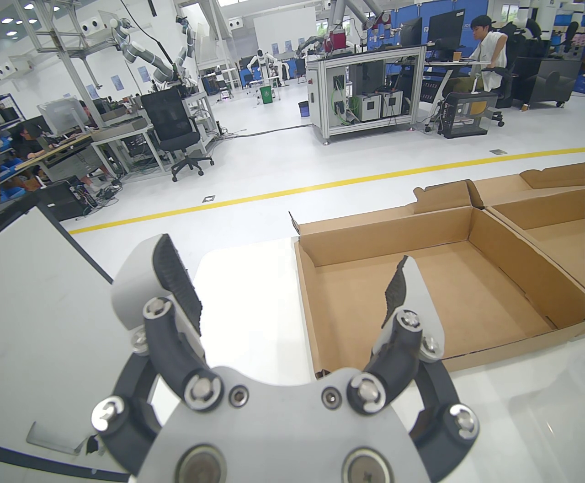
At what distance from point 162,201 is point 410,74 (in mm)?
3520

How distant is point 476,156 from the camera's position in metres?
2.113

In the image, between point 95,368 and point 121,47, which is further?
point 121,47

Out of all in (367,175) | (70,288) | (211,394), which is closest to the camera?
(211,394)

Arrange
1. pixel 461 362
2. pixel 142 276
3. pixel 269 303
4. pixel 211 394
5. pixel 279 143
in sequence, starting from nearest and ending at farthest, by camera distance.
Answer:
pixel 211 394 < pixel 142 276 < pixel 461 362 < pixel 269 303 < pixel 279 143

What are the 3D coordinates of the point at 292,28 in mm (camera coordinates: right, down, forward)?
(166, -5063, 4849)

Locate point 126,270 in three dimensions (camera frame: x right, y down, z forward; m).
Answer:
(-0.066, 0.011, 0.089)

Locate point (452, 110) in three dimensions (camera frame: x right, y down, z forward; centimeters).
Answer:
(196.9, -157.8, 242.7)

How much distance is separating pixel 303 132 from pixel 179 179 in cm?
203.3

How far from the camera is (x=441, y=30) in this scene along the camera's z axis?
7.095 ft

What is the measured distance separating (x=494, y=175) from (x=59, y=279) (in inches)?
109.73

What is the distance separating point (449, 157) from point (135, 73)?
4.674 metres

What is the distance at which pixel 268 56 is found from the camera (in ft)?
17.536

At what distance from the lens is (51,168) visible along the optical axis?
2.669 metres

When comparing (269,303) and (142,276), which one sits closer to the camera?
(142,276)

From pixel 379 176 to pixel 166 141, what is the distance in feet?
8.482

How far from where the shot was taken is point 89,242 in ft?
7.077

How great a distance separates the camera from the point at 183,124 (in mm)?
2814

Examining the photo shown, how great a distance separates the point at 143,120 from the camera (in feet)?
9.771

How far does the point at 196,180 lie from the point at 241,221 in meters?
1.299

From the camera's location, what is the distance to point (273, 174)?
254.2cm

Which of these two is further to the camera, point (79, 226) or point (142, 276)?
point (79, 226)

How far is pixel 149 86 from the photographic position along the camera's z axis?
3.349 meters
